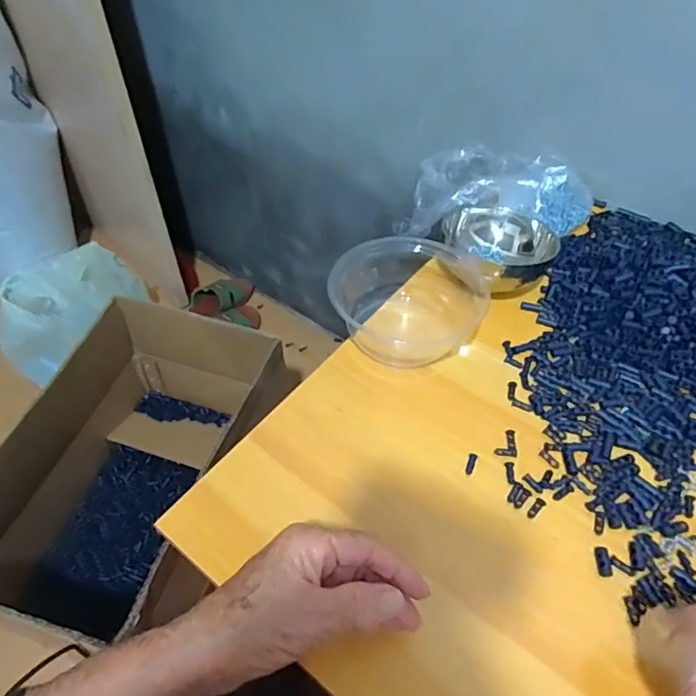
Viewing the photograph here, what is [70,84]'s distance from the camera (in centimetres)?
95.0

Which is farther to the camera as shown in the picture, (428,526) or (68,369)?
(68,369)

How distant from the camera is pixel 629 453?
0.422m

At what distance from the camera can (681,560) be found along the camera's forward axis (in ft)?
1.215

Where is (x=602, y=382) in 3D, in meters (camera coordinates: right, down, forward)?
(0.219, 0.031, 0.466)

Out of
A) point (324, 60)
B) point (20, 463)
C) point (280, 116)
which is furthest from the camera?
point (280, 116)

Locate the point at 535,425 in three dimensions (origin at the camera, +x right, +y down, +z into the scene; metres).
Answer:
(0.152, 0.064, 0.437)

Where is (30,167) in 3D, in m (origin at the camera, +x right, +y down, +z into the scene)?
(-0.683, -0.386, 1.095)

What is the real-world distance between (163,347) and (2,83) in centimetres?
56.1

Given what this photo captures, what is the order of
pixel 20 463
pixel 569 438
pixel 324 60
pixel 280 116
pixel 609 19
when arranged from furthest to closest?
pixel 280 116 → pixel 324 60 → pixel 20 463 → pixel 609 19 → pixel 569 438

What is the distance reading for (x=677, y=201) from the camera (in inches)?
25.44

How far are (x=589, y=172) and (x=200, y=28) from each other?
2.092 feet

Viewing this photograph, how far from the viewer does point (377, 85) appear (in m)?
0.734

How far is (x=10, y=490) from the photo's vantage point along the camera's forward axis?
686 millimetres

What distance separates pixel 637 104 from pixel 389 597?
2.026ft

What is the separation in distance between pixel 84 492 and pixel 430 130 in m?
0.793

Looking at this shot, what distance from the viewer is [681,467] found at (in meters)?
0.415

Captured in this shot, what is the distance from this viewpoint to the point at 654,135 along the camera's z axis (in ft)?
2.085

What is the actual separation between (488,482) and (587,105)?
1.596 feet

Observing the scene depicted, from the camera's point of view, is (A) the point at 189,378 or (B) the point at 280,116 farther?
(A) the point at 189,378

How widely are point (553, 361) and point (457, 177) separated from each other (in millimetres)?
323

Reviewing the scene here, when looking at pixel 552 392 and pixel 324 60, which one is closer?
pixel 552 392

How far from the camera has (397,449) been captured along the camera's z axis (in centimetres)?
42.0
